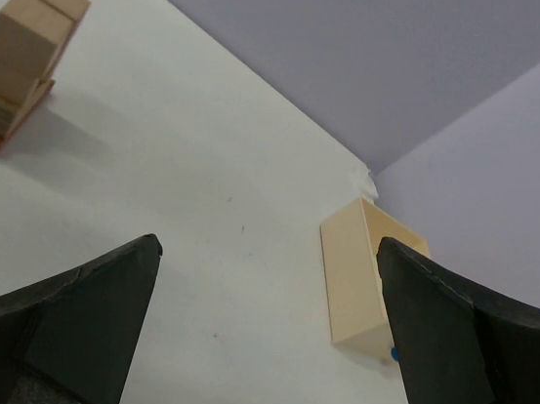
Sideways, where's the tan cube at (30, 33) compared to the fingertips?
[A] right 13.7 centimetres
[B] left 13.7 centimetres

[B]

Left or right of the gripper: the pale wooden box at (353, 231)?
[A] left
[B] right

[B]

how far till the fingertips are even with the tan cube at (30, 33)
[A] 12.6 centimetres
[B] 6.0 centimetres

[A]

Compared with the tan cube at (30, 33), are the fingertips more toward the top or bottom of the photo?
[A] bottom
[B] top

[A]

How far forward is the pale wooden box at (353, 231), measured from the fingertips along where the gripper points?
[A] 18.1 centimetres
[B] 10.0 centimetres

[A]

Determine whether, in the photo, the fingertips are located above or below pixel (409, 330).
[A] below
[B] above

[B]

